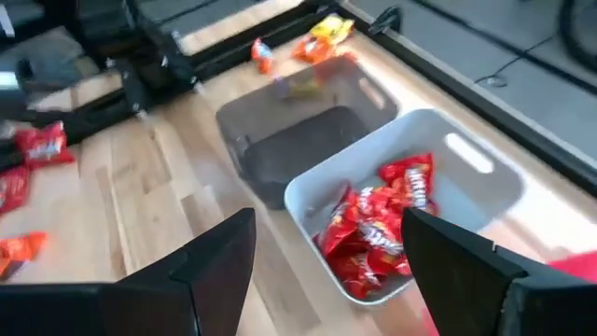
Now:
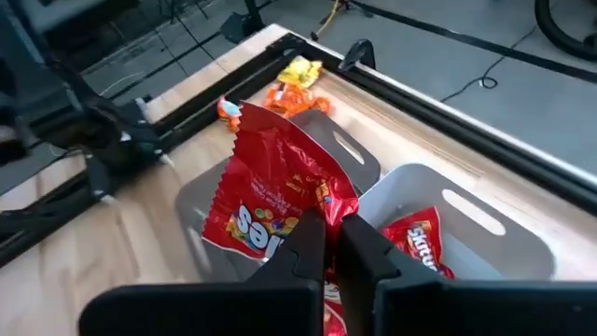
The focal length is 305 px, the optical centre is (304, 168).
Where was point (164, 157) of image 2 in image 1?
[198, 86]
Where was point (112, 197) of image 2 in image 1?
[146, 115]
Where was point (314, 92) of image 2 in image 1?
[342, 49]
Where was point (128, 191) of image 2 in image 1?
[161, 113]
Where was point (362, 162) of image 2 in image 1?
[381, 107]
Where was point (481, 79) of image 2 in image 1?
[491, 77]
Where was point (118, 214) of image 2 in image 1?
[151, 130]
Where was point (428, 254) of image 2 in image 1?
[420, 188]
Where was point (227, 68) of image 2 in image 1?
[260, 16]
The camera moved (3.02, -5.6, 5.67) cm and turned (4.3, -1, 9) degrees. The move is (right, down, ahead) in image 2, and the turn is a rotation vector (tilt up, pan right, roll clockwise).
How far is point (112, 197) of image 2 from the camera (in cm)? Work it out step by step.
In image 1: (146, 115)
Lens distortion: small
With the camera's turn undone = (146, 115) rotated by (-4.3, 1, -9) degrees = (149, 163)
Disparity in x = 149 - 112 = 37 px
Pixels from centre = 149 - 304 = -155 px
Depth = (focal length × move right - pixels from centre × move ahead) / disparity = (305 × 3.02 - (-155) × 5.67) / 37 = (921.1 - (-878.85)) / 37 = 1799.95 / 37 = 48.6 cm
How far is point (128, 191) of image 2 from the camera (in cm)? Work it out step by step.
In image 1: (161, 113)
Lens distortion: small
With the camera's turn undone = (161, 113) rotated by (-4.3, 1, -9) degrees = (164, 159)
Disparity in x = 164 - 128 = 36 px
Pixels from centre = 164 - 304 = -140 px
Depth = (focal length × move right - pixels from centre × move ahead) / disparity = (305 × 3.02 - (-140) × 5.67) / 36 = (921.1 - (-793.8)) / 36 = 1714.9 / 36 = 47.6 cm
